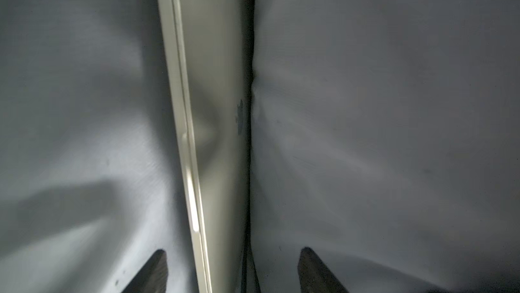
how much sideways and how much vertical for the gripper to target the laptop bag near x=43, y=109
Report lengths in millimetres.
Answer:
60mm to the left and 64mm up.
